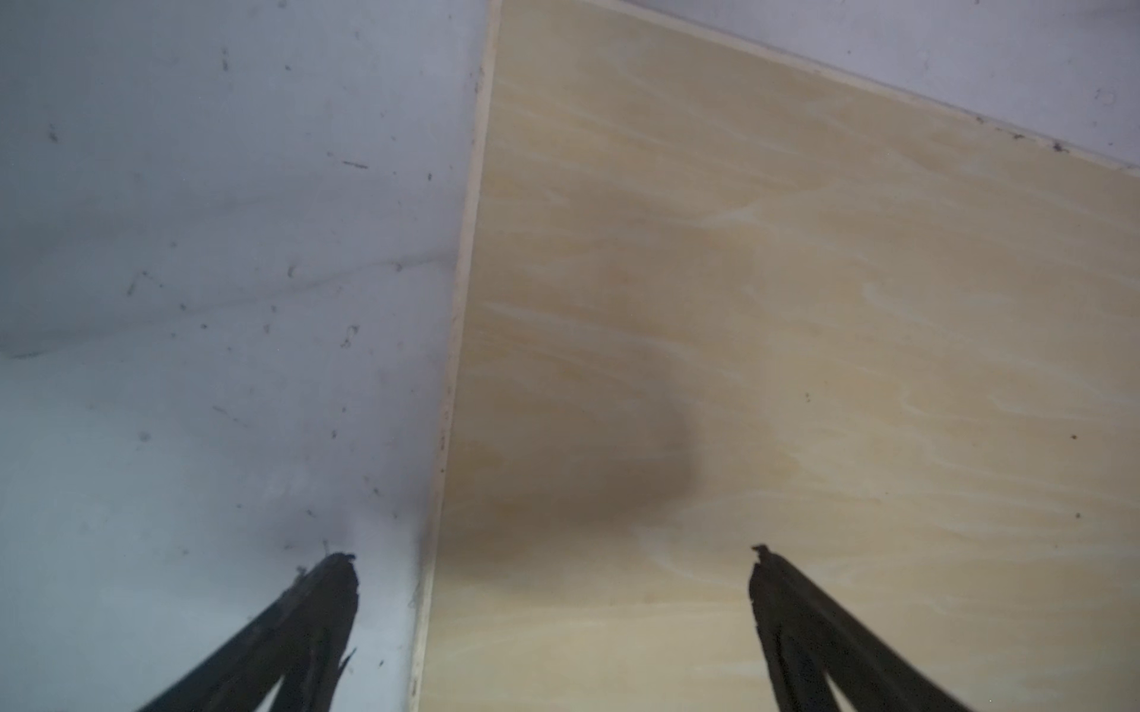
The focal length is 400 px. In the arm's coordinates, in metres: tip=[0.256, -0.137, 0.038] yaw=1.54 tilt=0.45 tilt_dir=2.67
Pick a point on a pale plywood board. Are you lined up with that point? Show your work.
Pale plywood board: pixel (801, 334)
Where the gripper would land: (547, 533)
Error right in the picture ≈ 0.079 m
Error up in the picture ≈ 0.053 m
Picture right, in the arm's axes = (cos(yaw), sin(yaw)) = (cos(1.54), sin(1.54)) = (0.031, 1.000)
Picture up, in the arm's axes = (-sin(yaw), cos(yaw)) = (-1.000, 0.031)
Move = error right · picture right + error up · picture up = 0.079 · (0.031, 1.000) + 0.053 · (-1.000, 0.031) = (-0.051, 0.081) m
New position = tip + move = (0.256, -0.137) + (-0.051, 0.081) = (0.205, -0.056) m
Distance to move = √((-0.051)² + 0.081²) = 0.096 m
Lined up (within 0.02 m)? 0.096 ≥ 0.02, so no
